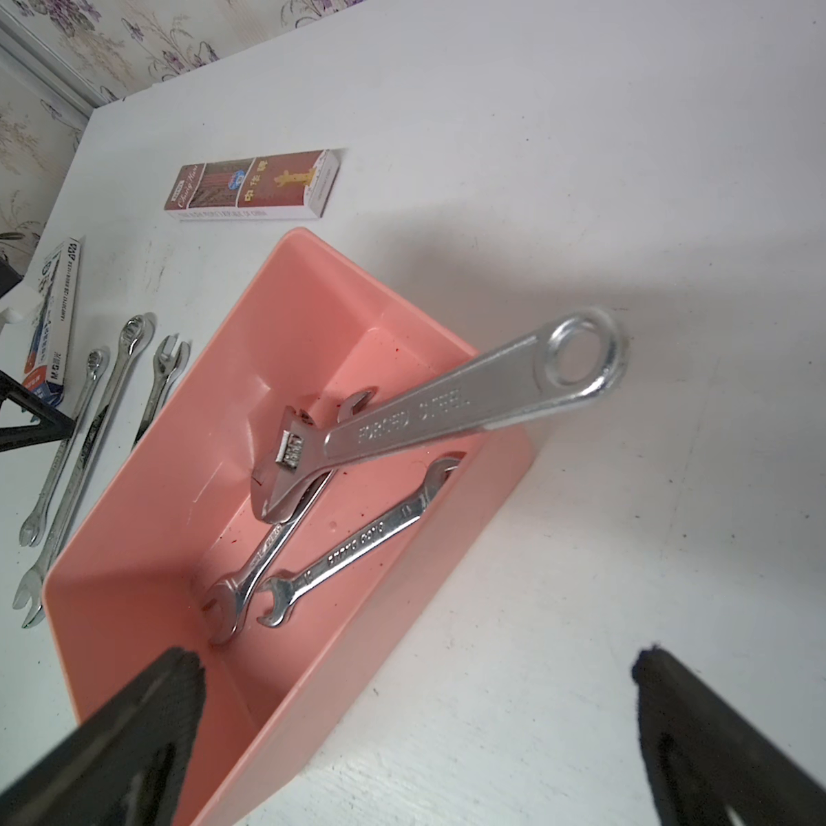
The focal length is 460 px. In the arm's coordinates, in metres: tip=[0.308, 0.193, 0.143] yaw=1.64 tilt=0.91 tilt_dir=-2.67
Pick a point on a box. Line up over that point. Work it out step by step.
Box: pixel (274, 184)
Where the gripper would land: (540, 631)
Offset right in the image ≈ -0.182 m
Offset up in the image ≈ 0.306 m
Image right, in the arm's axes = (cos(yaw), sin(yaw)) = (cos(1.64), sin(1.64)) = (-0.069, 0.998)
Image up, in the arm's axes = (-sin(yaw), cos(yaw)) = (-0.998, -0.069)
Move = offset right × image right + offset up × image up = -0.182 × (-0.069, 0.998) + 0.306 × (-0.998, -0.069) = (-0.293, -0.203) m
New position = tip + move = (0.308, 0.193) + (-0.293, -0.203) = (0.015, -0.010) m
Length of the move = √((-0.293)² + (-0.203)²) = 0.356 m
Lined up already (within 0.02 m)? 0.356 ≥ 0.02, so no
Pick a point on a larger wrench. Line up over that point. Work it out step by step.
Larger wrench: pixel (137, 331)
Where the gripper would land: (540, 631)
Offset right in the image ≈ -0.340 m
Offset up in the image ≈ 0.221 m
Image right, in the arm's axes = (cos(yaw), sin(yaw)) = (cos(1.64), sin(1.64)) = (-0.069, 0.998)
Image up, in the arm's axes = (-sin(yaw), cos(yaw)) = (-0.998, -0.069)
Move = offset right × image right + offset up × image up = -0.340 × (-0.069, 0.998) + 0.221 × (-0.998, -0.069) = (-0.197, -0.355) m
New position = tip + move = (0.308, 0.193) + (-0.197, -0.355) = (0.111, -0.162) m
Length of the move = √((-0.197)² + (-0.355)²) = 0.406 m
Lined up already (within 0.02 m)? 0.406 ≥ 0.02, so no
